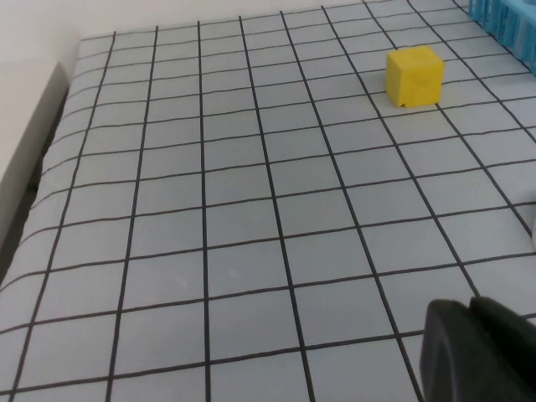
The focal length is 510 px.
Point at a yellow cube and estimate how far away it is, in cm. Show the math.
Pixel: (414, 75)
Edges: (414, 47), (414, 106)
Size in the image = 106 − 47 = 59 px
Actual size ≈ 5.1 cm
Distance from the camera = focal length × actual size ÷ size in the image = 510 × 5.1 ÷ 59 = 44.1 cm
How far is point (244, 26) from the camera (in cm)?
62.8
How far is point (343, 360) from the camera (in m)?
0.263
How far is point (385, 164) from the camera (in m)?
0.389
